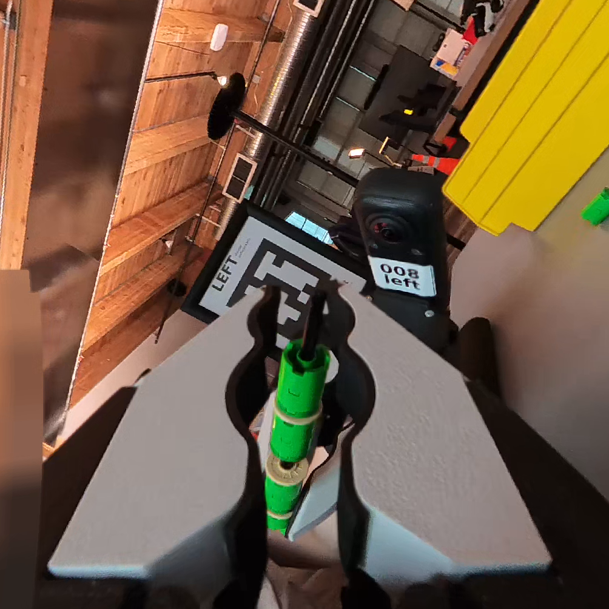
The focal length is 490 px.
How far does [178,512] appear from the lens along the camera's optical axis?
6.9cm

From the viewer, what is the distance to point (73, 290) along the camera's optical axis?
3969 millimetres

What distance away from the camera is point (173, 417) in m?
0.086

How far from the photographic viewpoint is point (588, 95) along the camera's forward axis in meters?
0.410

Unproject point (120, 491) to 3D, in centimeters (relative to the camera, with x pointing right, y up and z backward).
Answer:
(-2.8, -2.9, -7.2)

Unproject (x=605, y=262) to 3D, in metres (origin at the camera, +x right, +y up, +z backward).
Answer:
(0.199, 0.026, -0.325)

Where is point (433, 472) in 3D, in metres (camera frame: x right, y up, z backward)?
(0.020, -0.027, -0.075)

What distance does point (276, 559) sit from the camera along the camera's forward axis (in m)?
0.461

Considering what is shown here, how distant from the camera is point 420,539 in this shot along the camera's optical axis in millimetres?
65

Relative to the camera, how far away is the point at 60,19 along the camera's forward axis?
2.950 m

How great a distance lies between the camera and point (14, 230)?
11.950 feet

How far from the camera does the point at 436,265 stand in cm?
27.5
